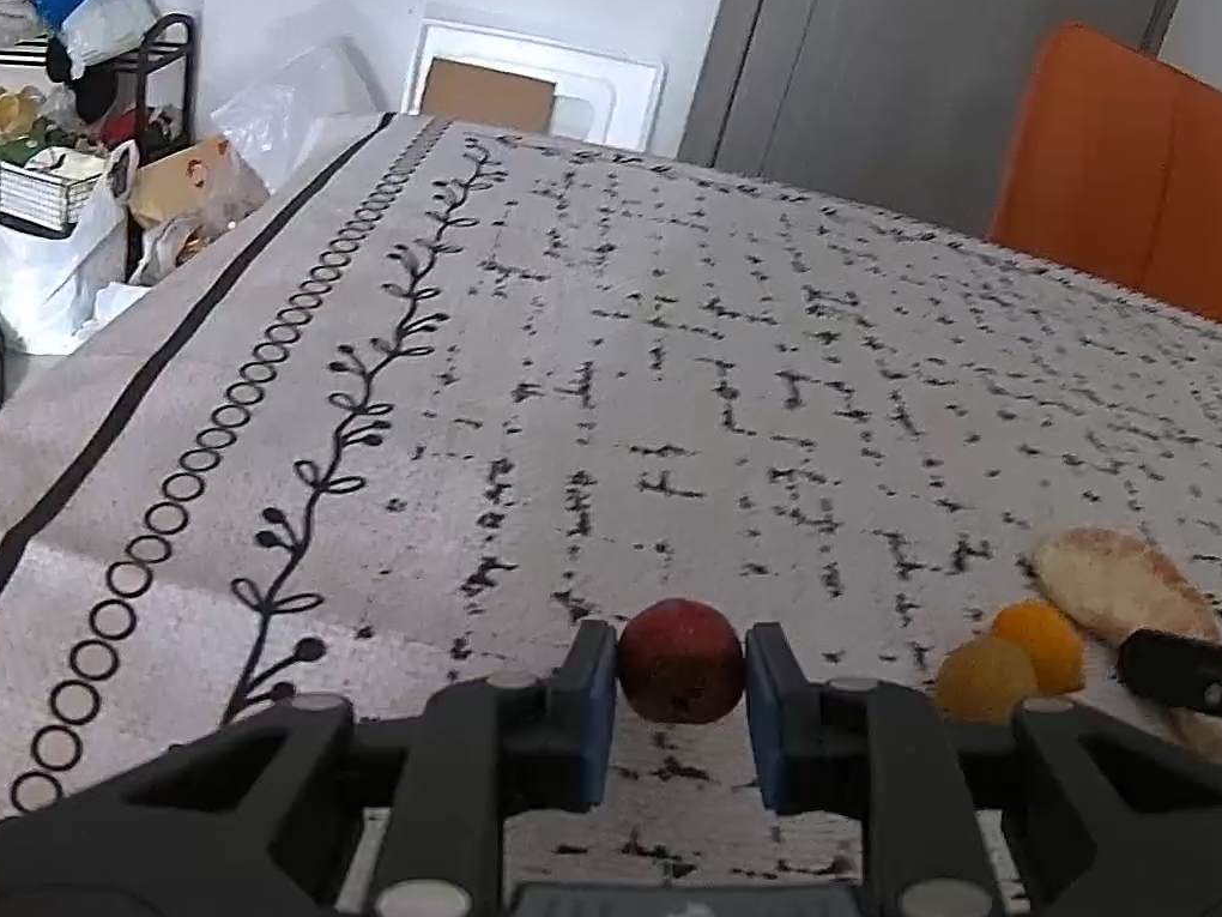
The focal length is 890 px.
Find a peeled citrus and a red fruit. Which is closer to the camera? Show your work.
Peeled citrus: at (1038, 629), depth ≈ 21.1 cm
Red fruit: at (684, 673), depth ≈ 14.5 cm
Compare the depths: 14.5 < 21.1
Closer to the camera: red fruit
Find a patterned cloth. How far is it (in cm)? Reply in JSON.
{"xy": [491, 392], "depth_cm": 26.2}
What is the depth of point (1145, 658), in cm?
21.3
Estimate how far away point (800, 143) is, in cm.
168.9
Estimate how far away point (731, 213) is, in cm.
43.8
